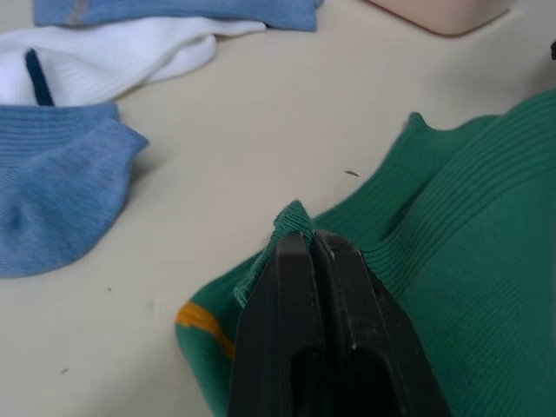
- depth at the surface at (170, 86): 20.7 centimeters
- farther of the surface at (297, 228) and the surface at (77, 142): The surface at (77, 142)
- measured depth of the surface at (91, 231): 13.5 centimeters
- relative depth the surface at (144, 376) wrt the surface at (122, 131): -4.0 centimeters
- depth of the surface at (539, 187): 10.3 centimeters
